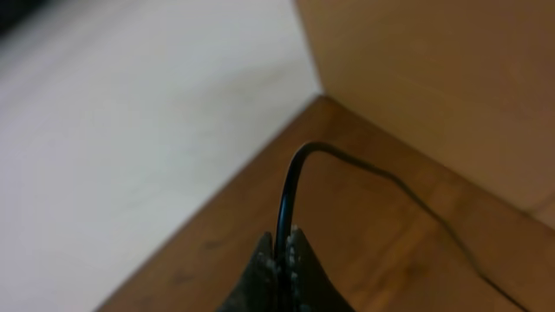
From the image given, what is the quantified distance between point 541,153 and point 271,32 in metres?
0.39

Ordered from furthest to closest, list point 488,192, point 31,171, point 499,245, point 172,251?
point 172,251
point 488,192
point 499,245
point 31,171

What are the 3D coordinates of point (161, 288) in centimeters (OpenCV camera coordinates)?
(-20.6, 24.3, 50.9)

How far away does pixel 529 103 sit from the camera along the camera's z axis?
0.886ft

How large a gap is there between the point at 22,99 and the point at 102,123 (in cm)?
8.3

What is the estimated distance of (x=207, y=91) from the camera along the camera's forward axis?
17.51 inches

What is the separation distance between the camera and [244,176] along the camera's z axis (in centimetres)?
57.0

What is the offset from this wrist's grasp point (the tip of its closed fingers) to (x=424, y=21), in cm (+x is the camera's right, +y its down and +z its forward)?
(15.4, -17.3, 19.3)

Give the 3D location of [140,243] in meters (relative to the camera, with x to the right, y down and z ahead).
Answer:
(-0.256, 0.170, 0.534)

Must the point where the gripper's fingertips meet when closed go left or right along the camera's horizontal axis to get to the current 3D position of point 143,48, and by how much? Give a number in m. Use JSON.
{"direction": "left", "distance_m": 0.163}

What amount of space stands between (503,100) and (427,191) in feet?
0.65

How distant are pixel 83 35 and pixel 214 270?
1.309ft

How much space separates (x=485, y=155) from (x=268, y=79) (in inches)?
13.93

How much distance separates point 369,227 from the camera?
0.45 m

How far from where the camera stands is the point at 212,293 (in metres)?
0.48

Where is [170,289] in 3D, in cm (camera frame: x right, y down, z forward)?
(-18.8, 24.3, 50.2)

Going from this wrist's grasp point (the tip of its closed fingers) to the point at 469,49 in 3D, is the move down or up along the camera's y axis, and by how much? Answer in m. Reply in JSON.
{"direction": "up", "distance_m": 0.138}

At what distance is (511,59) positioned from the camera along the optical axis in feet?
0.82

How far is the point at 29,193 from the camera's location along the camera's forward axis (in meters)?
0.35

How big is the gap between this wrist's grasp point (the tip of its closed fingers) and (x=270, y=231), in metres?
0.41

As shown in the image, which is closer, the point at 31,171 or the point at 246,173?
the point at 31,171

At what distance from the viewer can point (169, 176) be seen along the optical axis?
48.9cm

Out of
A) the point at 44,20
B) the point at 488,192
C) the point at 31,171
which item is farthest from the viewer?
the point at 488,192

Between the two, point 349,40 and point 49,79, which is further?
point 349,40

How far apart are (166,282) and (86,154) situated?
27.7 centimetres

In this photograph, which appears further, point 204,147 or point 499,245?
point 204,147

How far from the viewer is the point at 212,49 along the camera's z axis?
0.41 m
